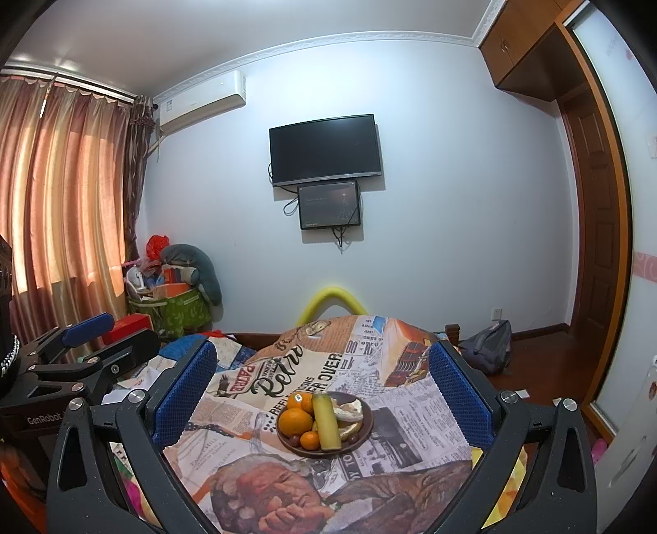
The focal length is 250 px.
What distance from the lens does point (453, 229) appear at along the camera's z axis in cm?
153.1

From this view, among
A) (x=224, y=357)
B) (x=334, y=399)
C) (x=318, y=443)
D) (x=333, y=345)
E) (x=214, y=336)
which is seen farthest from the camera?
(x=214, y=336)

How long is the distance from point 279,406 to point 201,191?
5.963ft

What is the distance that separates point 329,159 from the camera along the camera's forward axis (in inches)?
60.08

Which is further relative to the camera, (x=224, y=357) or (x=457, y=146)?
(x=457, y=146)

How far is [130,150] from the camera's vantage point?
1565mm

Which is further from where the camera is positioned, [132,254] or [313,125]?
[132,254]

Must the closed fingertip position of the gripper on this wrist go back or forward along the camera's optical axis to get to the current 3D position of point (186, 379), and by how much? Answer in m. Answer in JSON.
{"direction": "back", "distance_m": 0.040}

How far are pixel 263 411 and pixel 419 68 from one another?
7.193 ft

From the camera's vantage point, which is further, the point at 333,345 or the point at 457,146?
the point at 457,146

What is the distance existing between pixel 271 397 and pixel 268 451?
0.18m

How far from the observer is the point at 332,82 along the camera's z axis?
1.48 meters

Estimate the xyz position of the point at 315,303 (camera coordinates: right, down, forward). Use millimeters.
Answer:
(-40, 212, 1728)

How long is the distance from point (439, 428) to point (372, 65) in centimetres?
210.3

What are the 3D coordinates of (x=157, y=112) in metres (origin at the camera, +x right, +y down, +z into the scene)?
(-1.621, -1.589, 1.752)

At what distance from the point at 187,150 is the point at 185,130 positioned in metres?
0.22

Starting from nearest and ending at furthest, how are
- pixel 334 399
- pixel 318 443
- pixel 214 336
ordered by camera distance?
pixel 318 443 → pixel 334 399 → pixel 214 336

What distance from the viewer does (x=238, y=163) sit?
1.71 meters

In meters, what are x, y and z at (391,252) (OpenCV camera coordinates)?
(0.463, -0.134, 1.636)

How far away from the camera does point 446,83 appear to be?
1.32 metres

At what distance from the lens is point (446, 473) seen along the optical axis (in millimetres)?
283

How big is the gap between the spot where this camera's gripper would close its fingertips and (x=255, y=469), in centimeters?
37.6

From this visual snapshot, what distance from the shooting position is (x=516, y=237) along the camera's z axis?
56.91 inches

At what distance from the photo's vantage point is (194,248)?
5.692ft

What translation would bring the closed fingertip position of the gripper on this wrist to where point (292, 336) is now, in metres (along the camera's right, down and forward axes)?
(-0.108, 0.200, 0.796)

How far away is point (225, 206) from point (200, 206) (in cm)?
24.0

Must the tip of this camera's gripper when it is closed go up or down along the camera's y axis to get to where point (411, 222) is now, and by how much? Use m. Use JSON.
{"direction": "up", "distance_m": 0.366}
